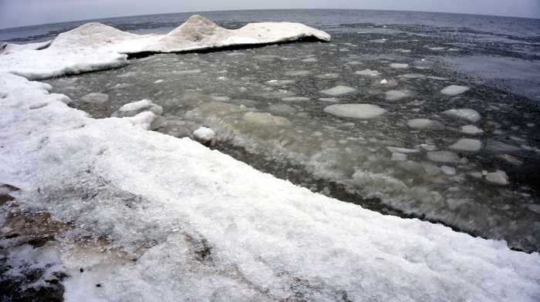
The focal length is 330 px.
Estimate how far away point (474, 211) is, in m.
2.287
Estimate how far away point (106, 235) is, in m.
1.976
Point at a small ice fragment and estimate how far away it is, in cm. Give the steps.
Location: (356, 110)
Edges: (324, 109), (386, 111)
Apparent size = √((386 - 324)² + (111 - 109)²) = 62 px
True size ≈ 70.0 cm
Distance from the camera = focal length × true size / apparent size = 330 × 70.0 / 62 = 372.6 cm
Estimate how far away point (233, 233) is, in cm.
200.5
